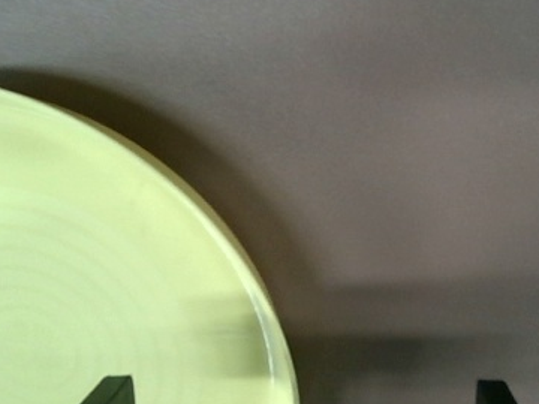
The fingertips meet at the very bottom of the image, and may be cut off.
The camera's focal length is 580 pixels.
1. How distant is the yellow plate seen at (48, 314) from the gripper fingertips? Give it in mm.
The fingertips are 84 millimetres from the yellow plate seen at (48, 314).
